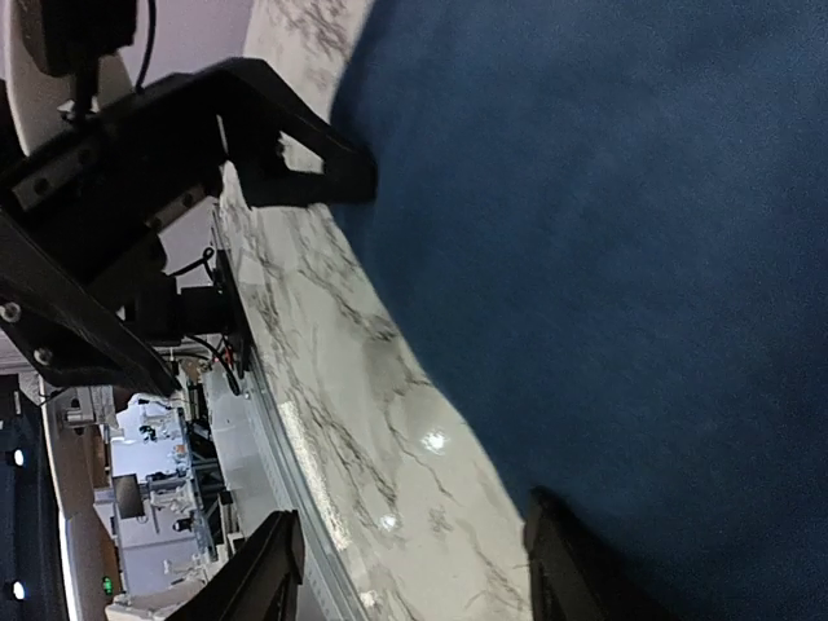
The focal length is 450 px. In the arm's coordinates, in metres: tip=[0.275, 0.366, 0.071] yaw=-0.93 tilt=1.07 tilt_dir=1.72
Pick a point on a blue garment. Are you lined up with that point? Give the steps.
Blue garment: at (576, 320)
Spot straight below the gripper: (488, 505)
Error right in the picture ≈ 0.025 m
Error up in the picture ≈ 0.049 m
Picture right, in the arm's axes = (cos(yaw), sin(yaw)) = (cos(-0.93), sin(-0.93)) = (0.598, -0.802)
Picture up, in the arm's axes = (-sin(yaw), cos(yaw)) = (0.802, 0.598)
Move = error right * picture right + error up * picture up = 0.025 * (0.598, -0.802) + 0.049 * (0.802, 0.598) = (0.054, 0.009) m
New position = tip + move = (0.275, 0.366) + (0.054, 0.009) = (0.329, 0.375) m
Distance to move = sqrt(0.054^2 + 0.009^2) = 0.055 m
Lined up (within 0.02 m)? 0.055 >= 0.02, so no
